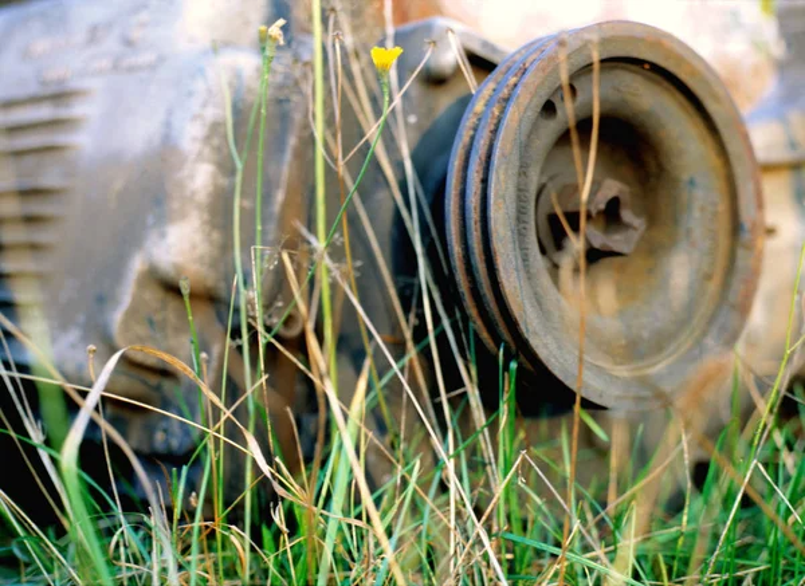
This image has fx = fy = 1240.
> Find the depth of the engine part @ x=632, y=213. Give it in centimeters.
65 cm
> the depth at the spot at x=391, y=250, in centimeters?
65 cm
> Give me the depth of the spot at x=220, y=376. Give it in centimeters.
62 cm
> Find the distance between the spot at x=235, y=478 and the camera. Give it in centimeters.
63 cm
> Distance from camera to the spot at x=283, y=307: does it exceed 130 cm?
no
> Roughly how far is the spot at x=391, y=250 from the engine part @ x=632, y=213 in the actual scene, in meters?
0.13 m
